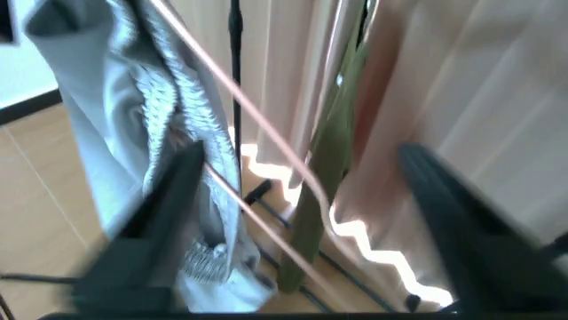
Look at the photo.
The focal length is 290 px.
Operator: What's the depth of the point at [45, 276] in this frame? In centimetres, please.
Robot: 107.1 cm
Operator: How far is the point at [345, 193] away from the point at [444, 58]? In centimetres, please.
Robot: 61.3 cm
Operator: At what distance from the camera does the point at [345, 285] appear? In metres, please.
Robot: 1.059 m
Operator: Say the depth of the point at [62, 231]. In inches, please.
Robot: 46.4 in
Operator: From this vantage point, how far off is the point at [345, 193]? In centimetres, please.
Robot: 109.7 cm
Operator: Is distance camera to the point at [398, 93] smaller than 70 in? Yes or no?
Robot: yes
